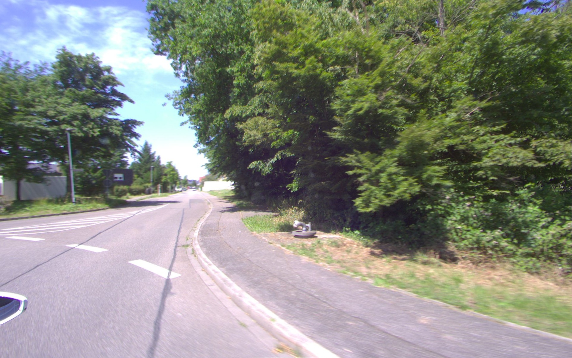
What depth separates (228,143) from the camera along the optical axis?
919 inches

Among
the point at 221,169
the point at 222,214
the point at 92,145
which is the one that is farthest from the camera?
the point at 221,169

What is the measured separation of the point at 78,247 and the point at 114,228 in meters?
3.66

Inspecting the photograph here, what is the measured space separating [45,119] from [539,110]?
85.8 ft

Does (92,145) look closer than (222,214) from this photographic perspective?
No

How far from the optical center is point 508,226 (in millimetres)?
6578

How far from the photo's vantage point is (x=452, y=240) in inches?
251

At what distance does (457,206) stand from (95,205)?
21447mm

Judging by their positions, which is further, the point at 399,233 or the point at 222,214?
the point at 222,214

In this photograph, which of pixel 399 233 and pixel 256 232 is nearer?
pixel 399 233

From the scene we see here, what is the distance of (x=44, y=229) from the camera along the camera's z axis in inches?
396

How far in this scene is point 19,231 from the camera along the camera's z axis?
32.6 feet

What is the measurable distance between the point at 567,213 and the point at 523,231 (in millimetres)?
1975

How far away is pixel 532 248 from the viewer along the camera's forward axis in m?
6.04

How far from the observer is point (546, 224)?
6641 millimetres

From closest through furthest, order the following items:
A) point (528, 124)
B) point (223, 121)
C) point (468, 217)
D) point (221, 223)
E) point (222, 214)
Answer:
1. point (468, 217)
2. point (528, 124)
3. point (221, 223)
4. point (222, 214)
5. point (223, 121)

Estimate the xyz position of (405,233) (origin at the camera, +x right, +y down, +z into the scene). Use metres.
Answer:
(2.95, 1.16, 7.26)

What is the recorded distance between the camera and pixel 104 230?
32.8 feet

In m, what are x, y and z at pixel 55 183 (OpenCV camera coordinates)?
(-25.12, -0.13, 31.88)

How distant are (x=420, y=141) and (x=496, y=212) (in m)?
2.56

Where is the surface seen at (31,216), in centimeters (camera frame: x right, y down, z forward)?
(-1322, 160, 1519)

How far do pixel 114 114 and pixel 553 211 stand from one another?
23.9 metres

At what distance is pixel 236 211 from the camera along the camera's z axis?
16.1m
